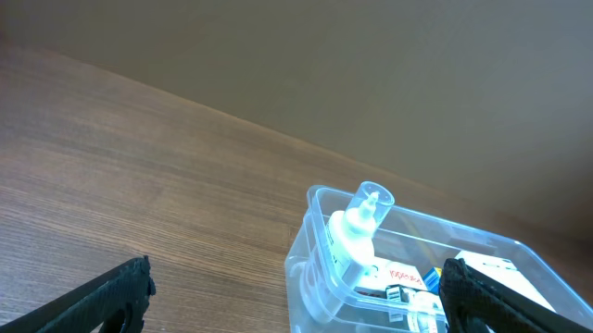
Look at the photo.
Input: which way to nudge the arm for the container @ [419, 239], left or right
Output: Right
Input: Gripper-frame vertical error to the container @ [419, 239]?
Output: Down: 0.169 m
